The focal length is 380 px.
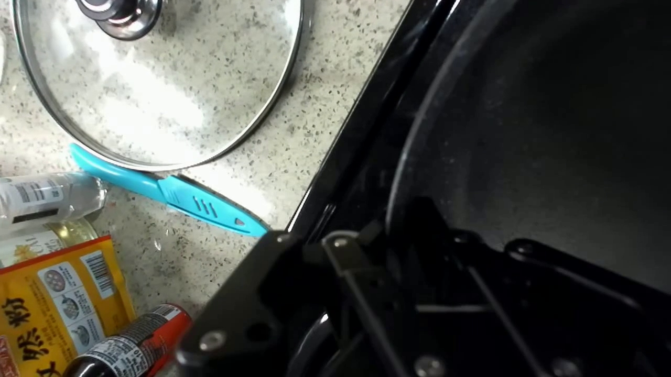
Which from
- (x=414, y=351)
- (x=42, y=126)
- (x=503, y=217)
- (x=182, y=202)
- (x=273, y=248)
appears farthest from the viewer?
(x=42, y=126)

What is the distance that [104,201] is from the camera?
35.4 centimetres

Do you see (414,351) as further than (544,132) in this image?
No

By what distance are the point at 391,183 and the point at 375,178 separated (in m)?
0.01

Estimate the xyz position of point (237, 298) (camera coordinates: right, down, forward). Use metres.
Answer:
(-0.025, 0.027, 0.096)

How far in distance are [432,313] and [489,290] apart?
0.62 inches

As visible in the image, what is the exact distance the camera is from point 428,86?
0.24 metres

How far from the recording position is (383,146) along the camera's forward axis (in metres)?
0.25

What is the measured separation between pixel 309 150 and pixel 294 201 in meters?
0.04

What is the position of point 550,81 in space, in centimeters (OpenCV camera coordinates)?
(8.6, -4.4, 15.6)

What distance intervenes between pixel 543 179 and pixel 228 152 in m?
0.24

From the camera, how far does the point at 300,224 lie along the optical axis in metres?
0.26

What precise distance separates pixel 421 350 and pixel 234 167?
0.27 metres

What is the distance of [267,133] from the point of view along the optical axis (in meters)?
0.31

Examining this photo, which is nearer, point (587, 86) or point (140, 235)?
point (587, 86)

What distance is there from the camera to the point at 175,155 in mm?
332

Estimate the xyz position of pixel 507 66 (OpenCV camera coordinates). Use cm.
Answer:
(6.8, -4.9, 15.3)

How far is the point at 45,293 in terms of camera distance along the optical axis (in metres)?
0.29

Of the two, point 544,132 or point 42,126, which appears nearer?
point 544,132

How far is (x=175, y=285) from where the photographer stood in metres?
0.35

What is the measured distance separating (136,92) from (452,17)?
0.26 m

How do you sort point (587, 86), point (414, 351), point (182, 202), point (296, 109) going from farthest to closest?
point (182, 202) → point (296, 109) → point (587, 86) → point (414, 351)

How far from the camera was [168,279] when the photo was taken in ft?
1.15
